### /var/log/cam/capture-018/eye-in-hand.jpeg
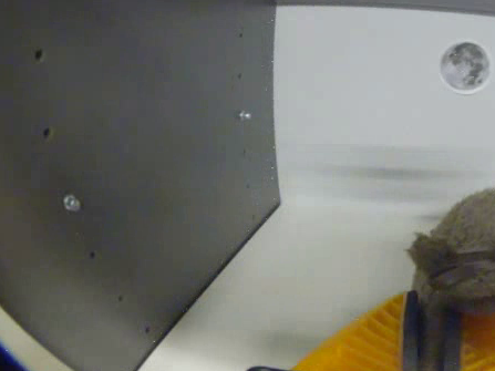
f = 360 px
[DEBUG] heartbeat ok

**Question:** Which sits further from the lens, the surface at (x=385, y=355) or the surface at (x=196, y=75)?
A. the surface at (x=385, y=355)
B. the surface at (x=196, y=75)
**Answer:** B.

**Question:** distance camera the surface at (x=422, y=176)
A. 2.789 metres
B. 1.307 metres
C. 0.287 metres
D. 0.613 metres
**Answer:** C.

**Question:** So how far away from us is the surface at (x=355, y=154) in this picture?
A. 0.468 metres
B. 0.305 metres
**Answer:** B.

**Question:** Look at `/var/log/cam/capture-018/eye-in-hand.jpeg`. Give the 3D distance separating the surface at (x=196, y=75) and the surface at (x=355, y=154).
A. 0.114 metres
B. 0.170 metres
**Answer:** B.

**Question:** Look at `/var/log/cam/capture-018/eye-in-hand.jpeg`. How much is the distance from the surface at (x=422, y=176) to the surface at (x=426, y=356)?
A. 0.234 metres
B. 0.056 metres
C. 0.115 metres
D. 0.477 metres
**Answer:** A.

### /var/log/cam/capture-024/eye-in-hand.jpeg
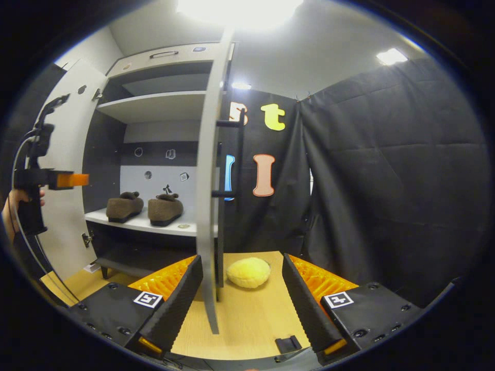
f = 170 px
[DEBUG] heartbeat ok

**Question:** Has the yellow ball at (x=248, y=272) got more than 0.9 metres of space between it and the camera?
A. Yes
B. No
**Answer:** B.

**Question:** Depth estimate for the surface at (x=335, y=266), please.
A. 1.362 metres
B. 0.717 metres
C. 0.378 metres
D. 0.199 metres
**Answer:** B.

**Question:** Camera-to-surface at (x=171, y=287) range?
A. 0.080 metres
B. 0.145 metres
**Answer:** A.

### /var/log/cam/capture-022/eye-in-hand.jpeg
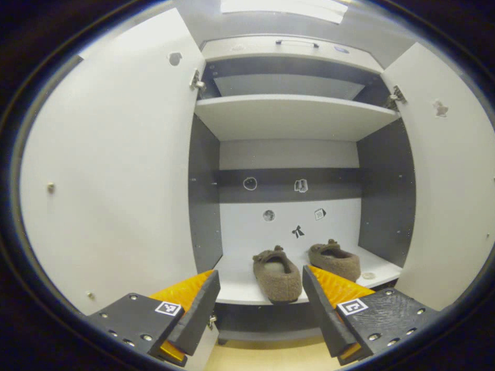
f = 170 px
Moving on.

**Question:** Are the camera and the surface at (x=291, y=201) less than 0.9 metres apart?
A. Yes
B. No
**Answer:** A.

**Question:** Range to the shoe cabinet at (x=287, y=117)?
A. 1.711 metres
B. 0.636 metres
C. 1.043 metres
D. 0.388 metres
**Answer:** D.

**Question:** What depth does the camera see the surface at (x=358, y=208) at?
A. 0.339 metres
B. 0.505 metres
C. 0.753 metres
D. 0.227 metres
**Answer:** B.

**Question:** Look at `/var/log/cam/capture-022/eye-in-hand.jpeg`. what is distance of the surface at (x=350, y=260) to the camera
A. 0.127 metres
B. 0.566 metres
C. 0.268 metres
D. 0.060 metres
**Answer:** C.

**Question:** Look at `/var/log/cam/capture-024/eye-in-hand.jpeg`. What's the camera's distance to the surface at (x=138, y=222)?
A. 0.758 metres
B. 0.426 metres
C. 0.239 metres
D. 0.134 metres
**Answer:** B.

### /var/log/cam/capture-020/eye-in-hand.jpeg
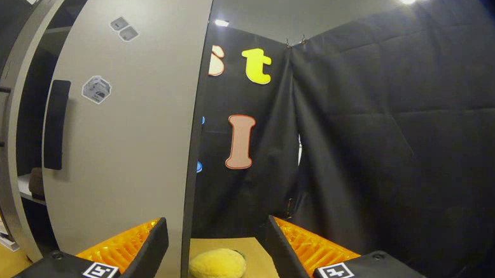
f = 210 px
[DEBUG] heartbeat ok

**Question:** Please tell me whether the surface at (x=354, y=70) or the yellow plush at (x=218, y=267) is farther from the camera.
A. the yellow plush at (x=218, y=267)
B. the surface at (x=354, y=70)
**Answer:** B.

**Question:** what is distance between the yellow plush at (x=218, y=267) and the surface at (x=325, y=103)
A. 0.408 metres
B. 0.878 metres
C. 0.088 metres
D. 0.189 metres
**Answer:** B.

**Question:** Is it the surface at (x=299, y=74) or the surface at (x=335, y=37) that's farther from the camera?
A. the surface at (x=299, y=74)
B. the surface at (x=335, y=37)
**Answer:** A.

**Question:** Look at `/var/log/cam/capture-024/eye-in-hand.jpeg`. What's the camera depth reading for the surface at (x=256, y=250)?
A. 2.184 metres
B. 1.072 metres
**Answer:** B.

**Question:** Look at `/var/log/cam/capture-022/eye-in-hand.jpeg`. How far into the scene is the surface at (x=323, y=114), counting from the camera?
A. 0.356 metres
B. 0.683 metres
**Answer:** A.

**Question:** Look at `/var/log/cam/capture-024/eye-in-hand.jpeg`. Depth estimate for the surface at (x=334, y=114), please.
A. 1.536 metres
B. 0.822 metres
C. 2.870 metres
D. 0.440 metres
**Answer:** B.

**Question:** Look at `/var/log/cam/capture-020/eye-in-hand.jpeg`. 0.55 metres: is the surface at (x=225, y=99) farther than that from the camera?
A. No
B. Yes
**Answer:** B.

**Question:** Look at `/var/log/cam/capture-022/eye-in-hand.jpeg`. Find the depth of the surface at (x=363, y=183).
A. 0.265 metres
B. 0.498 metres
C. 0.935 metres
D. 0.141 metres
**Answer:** B.

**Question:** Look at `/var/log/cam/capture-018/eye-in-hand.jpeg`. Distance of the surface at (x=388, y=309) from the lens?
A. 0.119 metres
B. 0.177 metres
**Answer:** A.

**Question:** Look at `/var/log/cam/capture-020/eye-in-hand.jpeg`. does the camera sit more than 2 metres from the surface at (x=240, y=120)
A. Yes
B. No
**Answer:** B.

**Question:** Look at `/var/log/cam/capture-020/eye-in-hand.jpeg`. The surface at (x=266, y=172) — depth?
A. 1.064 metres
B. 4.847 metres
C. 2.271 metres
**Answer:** A.

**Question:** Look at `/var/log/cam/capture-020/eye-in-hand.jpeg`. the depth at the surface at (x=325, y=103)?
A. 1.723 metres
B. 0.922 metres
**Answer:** B.

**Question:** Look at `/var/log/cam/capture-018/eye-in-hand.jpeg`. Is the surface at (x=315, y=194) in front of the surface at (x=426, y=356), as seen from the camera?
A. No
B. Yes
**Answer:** A.

